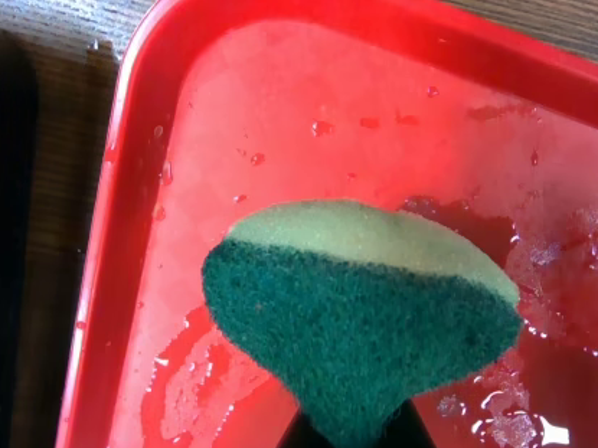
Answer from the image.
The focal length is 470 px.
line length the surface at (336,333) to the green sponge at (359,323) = 0.004m
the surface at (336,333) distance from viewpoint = 0.073m
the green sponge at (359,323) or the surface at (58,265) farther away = the surface at (58,265)
